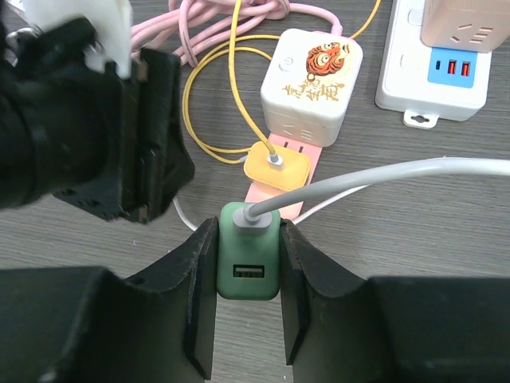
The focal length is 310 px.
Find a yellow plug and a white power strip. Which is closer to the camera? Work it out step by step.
Yellow plug: at (276, 163), depth ≈ 19.0 cm
White power strip: at (434, 76), depth ≈ 24.4 cm
Comparison: 19.0 < 24.4
Closer to the camera: yellow plug
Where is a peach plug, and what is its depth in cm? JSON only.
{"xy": [458, 20], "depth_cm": 21.6}
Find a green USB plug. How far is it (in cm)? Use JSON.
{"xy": [249, 263], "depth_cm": 12.4}
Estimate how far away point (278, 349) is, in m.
0.247
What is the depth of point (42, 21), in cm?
15.0
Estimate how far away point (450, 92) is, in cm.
24.0
